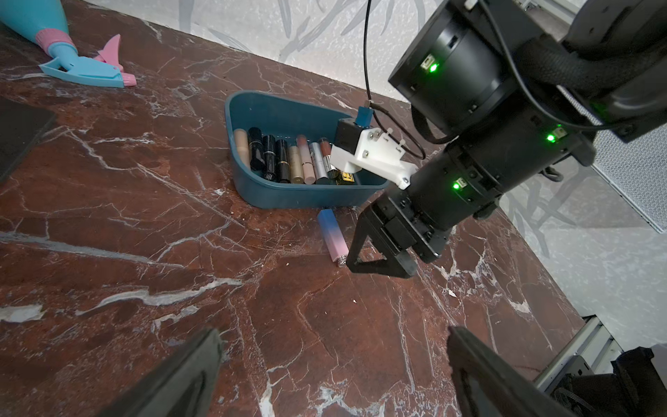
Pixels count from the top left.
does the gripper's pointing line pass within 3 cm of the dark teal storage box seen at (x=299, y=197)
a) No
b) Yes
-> a)
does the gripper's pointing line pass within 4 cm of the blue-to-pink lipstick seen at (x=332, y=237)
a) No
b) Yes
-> a)
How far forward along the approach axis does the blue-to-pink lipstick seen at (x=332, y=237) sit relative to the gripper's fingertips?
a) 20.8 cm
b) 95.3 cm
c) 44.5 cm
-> a)
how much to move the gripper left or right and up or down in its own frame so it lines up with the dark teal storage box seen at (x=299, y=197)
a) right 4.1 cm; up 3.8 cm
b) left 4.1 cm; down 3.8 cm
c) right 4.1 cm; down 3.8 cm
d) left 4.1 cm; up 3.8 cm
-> b)
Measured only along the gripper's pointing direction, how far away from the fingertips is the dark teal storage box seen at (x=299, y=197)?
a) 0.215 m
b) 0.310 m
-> a)
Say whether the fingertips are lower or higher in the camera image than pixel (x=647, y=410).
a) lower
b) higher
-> b)
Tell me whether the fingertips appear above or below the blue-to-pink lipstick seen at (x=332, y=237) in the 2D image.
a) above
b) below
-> b)
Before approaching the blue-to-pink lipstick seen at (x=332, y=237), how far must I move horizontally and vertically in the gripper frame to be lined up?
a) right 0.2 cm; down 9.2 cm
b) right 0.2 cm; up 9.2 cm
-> a)
